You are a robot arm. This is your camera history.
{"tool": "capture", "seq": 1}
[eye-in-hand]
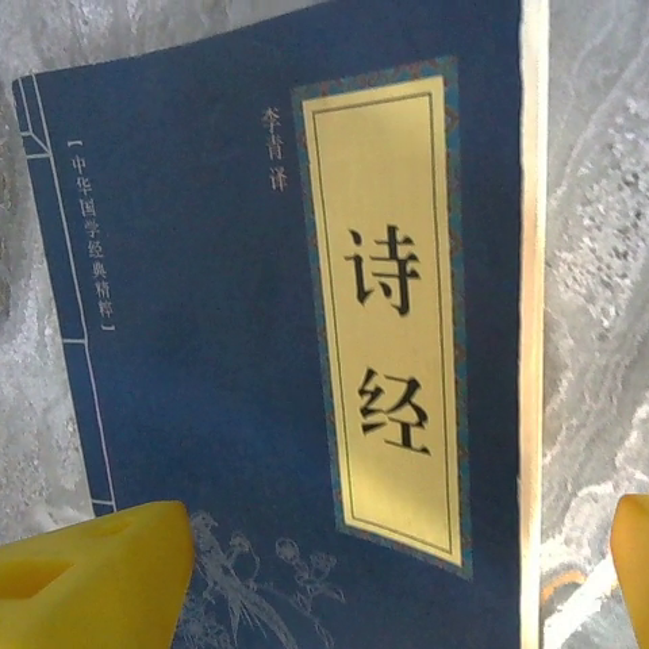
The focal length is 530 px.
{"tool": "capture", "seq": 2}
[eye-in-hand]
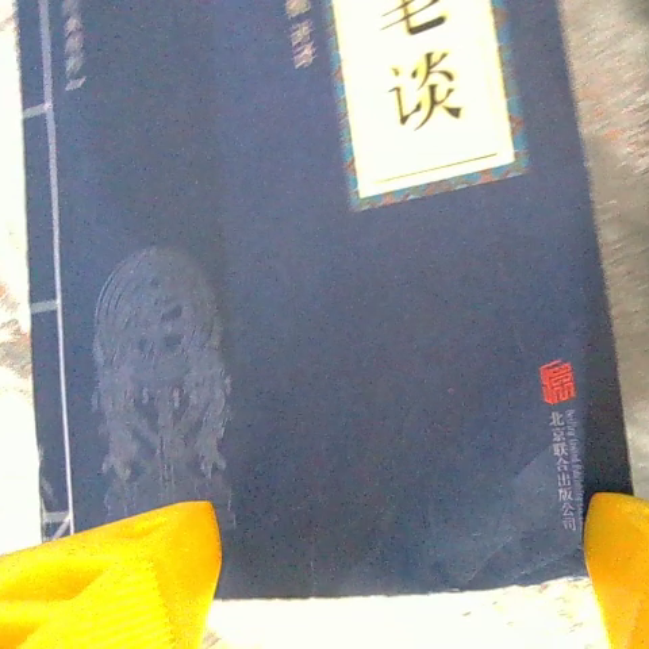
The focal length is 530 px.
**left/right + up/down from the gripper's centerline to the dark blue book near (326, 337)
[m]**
0.016 left; 0.022 up

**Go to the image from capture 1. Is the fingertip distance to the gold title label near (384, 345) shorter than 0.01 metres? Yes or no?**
No

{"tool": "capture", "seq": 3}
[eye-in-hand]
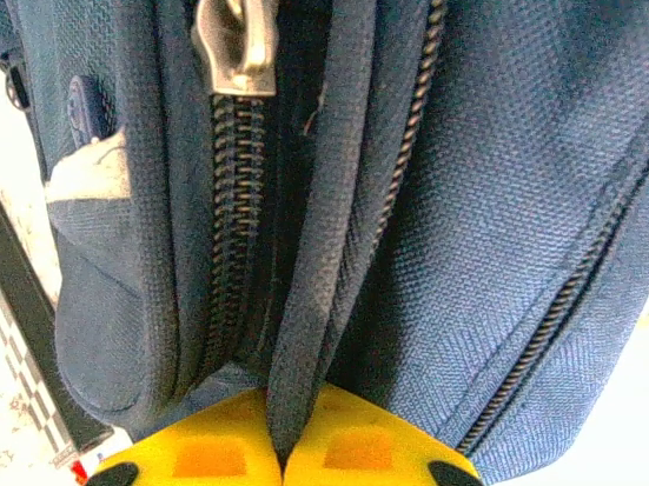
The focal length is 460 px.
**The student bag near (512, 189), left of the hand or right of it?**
right

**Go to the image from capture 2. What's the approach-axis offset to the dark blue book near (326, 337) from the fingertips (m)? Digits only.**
0.030

